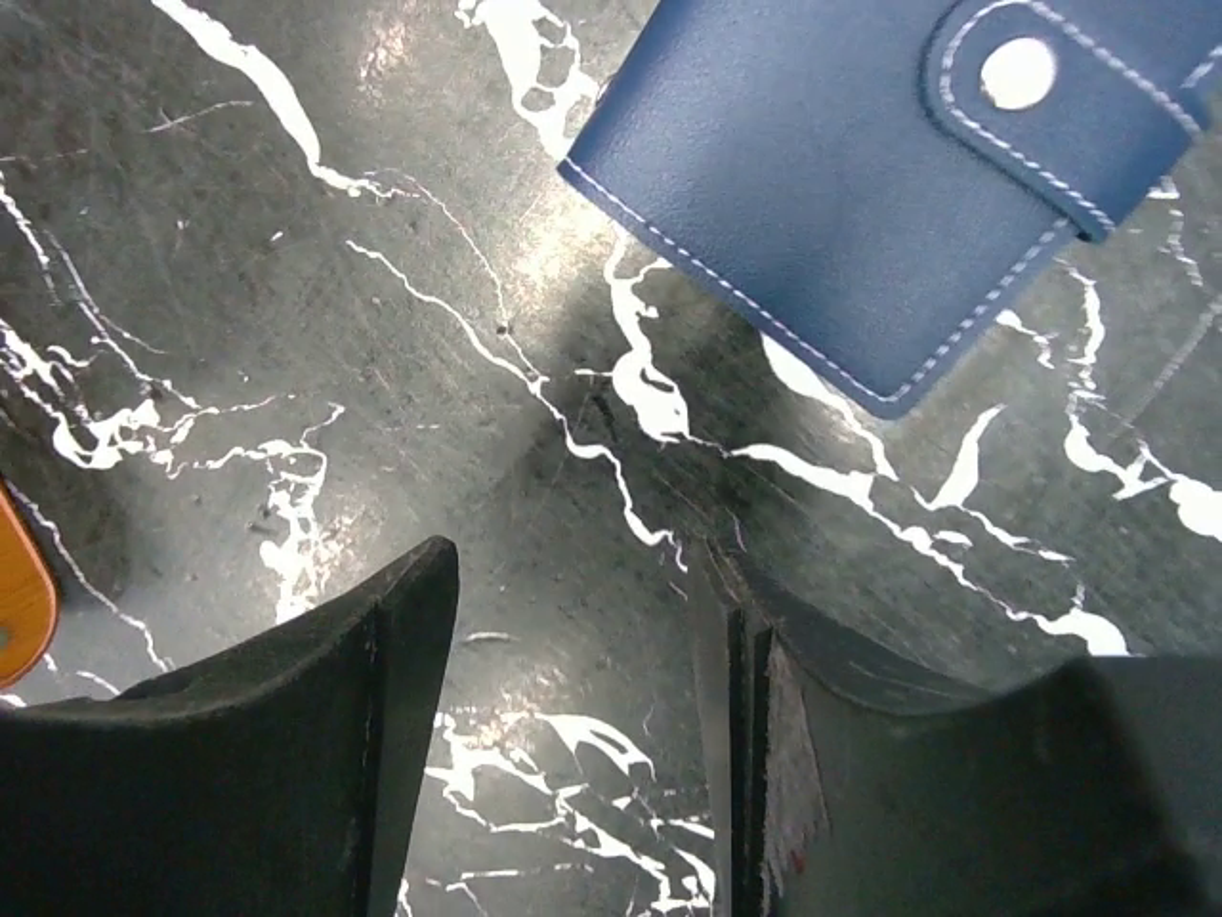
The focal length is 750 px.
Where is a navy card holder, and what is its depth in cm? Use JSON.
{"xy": [863, 170], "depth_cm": 12.0}
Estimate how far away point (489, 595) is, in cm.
17.7
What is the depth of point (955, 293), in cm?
12.5
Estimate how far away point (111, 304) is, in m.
0.166
